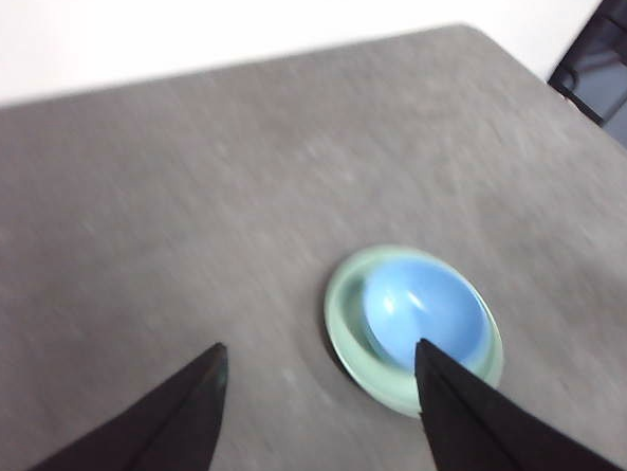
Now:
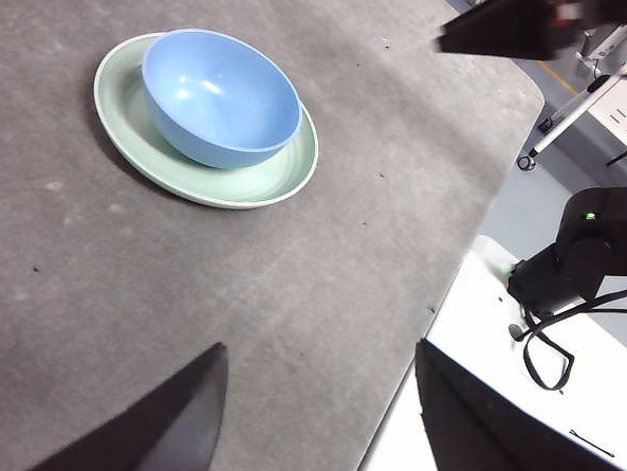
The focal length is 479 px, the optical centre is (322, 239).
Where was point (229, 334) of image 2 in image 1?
out of view
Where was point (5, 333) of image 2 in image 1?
out of view
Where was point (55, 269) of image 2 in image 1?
[280, 447]
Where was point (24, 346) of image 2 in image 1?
out of view
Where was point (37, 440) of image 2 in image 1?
out of view
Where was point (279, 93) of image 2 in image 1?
[469, 308]
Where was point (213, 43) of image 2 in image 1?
[418, 265]
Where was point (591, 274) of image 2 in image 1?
out of view
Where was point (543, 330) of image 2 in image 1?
out of view
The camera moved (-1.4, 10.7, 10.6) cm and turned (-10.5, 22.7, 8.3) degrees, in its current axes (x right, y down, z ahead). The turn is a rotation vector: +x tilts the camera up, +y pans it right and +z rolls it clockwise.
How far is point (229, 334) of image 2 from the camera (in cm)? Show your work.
Same point in image 1: out of view, so can't triangulate
Depth ~ 35.5 cm
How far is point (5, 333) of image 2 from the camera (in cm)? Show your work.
Same point in image 1: out of view, so can't triangulate
Depth ~ 28.6 cm
